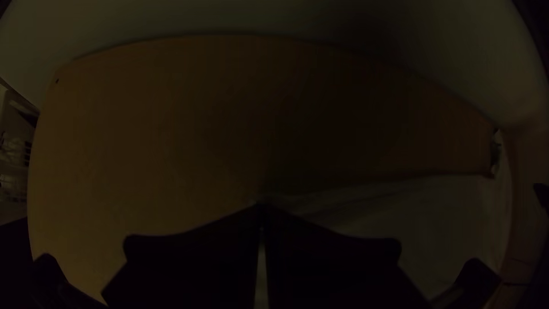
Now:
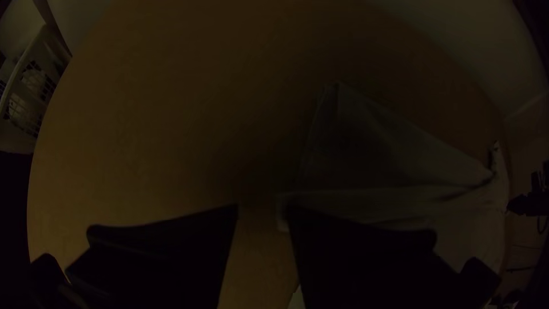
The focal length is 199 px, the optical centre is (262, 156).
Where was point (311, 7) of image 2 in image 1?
[292, 138]
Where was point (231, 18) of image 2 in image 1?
[154, 210]
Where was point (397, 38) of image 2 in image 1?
[427, 146]
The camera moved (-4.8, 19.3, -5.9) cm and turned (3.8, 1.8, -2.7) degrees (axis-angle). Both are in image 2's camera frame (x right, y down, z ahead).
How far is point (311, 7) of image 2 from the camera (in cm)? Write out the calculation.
Same point in image 1: (292, 138)
Lens distortion: too large to triangulate
Estimated depth ≈ 19.8 cm
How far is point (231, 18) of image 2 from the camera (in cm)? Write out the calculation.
Same point in image 1: (154, 210)
Lens distortion: too large to triangulate
Estimated depth ≈ 17.5 cm
